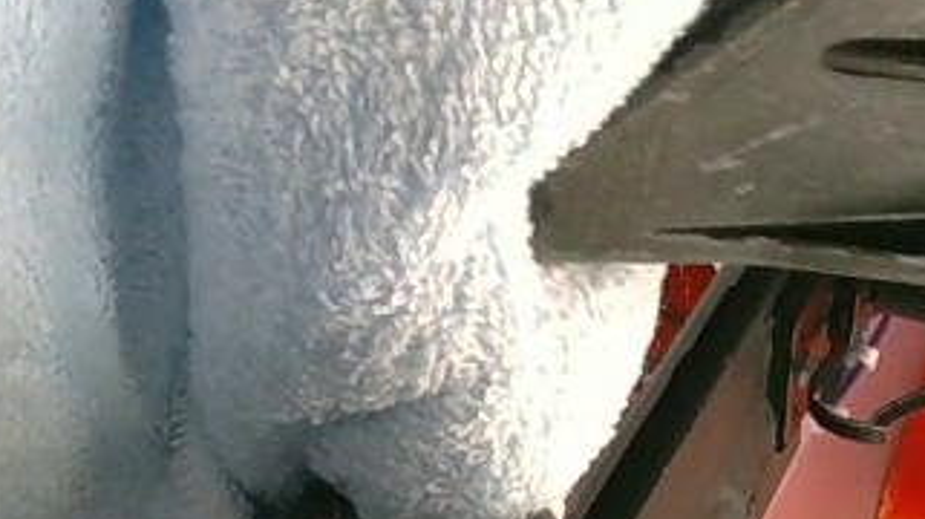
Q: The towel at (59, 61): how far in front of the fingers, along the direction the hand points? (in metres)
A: 0.011
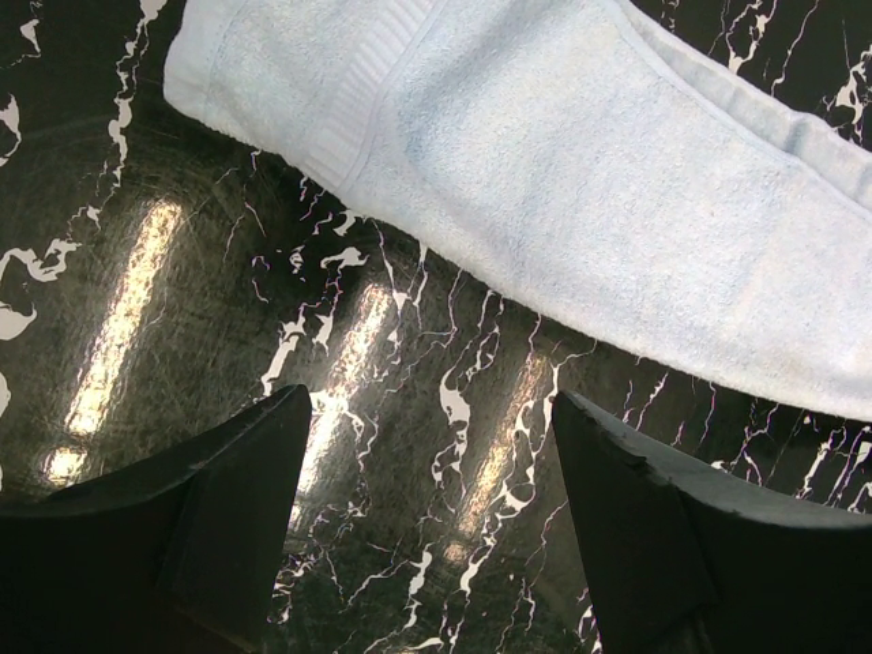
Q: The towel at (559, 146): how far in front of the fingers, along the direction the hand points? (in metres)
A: 0.178
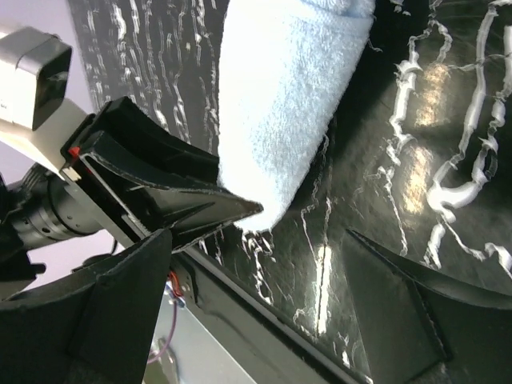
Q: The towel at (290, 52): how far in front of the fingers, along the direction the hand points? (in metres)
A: 0.067
